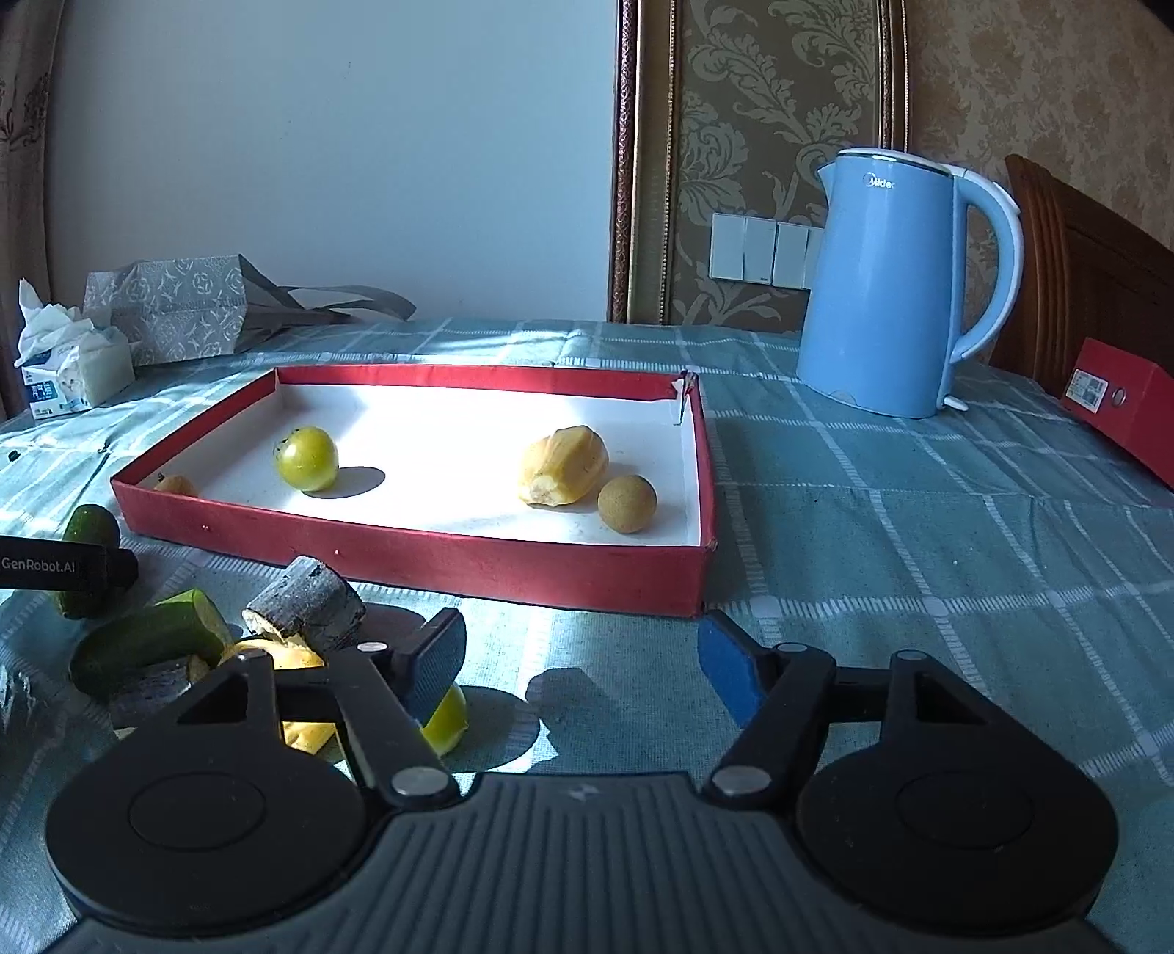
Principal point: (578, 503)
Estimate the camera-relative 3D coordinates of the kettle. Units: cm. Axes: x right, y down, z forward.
26.2, -17.4, 38.9
